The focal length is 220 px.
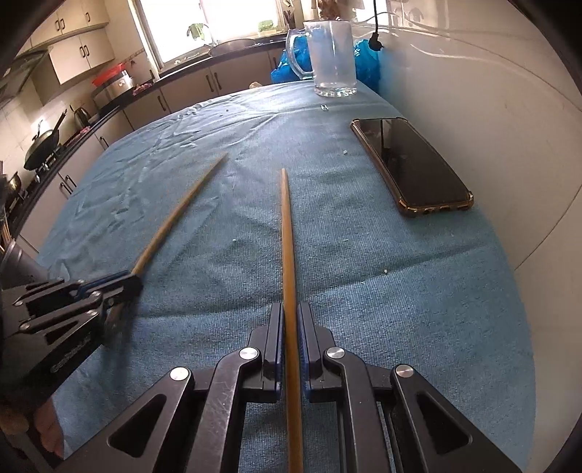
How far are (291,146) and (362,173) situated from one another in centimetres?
8.9

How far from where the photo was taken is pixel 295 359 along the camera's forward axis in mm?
110

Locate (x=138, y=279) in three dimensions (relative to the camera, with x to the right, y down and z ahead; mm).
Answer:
(-123, 23, 155)

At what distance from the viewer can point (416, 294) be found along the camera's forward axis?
0.121 metres

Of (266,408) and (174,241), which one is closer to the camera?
(266,408)

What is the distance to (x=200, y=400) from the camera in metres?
0.063

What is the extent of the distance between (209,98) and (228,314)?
1.513 metres

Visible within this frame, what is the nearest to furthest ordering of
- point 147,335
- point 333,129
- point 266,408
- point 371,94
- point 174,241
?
point 266,408 → point 147,335 → point 174,241 → point 333,129 → point 371,94

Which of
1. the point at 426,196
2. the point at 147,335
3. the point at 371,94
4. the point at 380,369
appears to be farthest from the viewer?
the point at 371,94

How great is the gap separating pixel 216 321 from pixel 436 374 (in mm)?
139

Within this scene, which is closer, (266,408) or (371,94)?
(266,408)

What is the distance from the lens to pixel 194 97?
1.115 metres

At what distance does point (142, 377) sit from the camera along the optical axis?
0.376 ft

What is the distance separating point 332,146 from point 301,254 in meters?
0.144

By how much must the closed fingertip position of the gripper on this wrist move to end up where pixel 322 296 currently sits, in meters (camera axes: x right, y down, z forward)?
(0.020, -0.009, 0.005)

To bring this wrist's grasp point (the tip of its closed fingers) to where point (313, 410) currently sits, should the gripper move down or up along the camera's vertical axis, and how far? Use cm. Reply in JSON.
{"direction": "down", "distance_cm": 4.7}

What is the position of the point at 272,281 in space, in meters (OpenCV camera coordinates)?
(-0.009, 0.019, 0.145)

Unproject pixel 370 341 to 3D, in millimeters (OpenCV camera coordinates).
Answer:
(47, 50, 112)

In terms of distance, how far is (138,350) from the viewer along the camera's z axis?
0.127 meters

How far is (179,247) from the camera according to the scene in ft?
0.575

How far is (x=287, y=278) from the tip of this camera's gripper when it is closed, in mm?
22

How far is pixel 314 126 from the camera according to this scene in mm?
255

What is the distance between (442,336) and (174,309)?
0.587 feet

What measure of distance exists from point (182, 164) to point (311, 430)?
308 millimetres

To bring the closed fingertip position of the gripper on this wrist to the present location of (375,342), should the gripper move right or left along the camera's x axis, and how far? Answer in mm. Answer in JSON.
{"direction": "right", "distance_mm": 49}

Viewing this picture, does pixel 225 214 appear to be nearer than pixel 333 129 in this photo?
Yes

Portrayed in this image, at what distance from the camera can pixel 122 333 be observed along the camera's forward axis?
0.447ft
